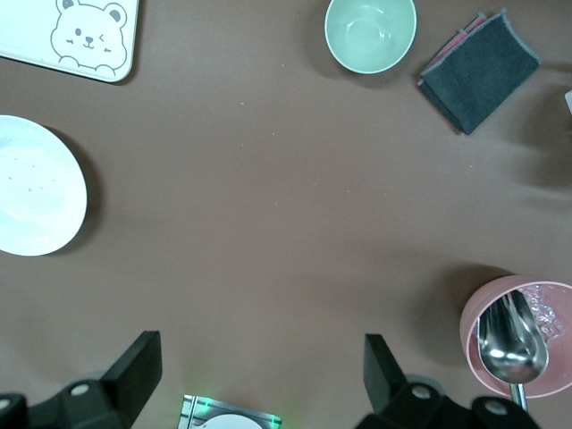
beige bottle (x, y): can't see any beige bottle
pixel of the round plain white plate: x=36, y=185
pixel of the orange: no orange visible
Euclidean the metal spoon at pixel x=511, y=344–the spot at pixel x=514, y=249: 15cm
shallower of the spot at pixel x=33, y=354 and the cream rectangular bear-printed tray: the cream rectangular bear-printed tray
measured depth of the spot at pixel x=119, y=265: 61cm
